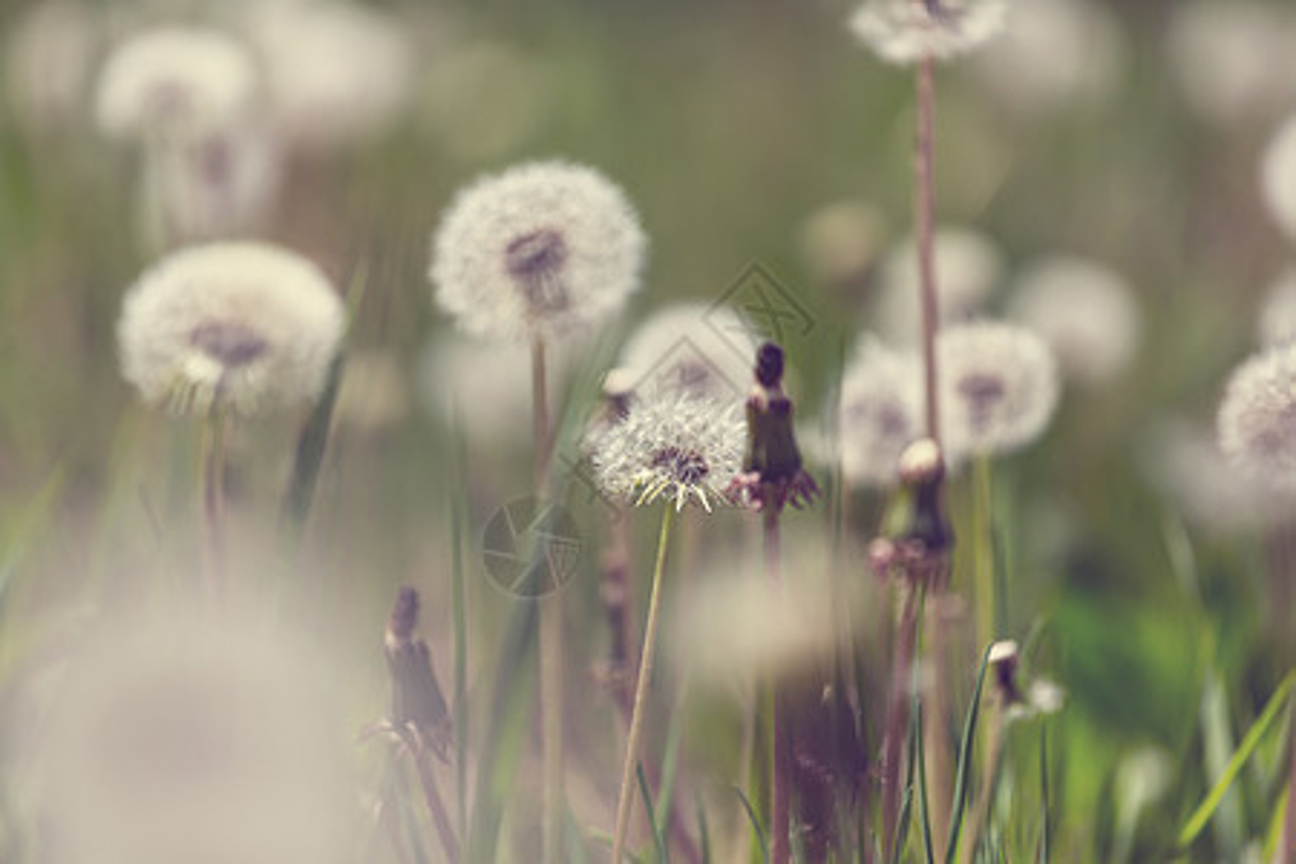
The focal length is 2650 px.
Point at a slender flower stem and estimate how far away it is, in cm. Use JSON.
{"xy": [928, 237], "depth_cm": 54.5}
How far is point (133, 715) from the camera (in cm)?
47.6
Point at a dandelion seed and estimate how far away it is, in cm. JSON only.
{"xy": [228, 329], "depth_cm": 55.2}
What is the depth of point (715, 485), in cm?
45.2
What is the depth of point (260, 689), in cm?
47.4
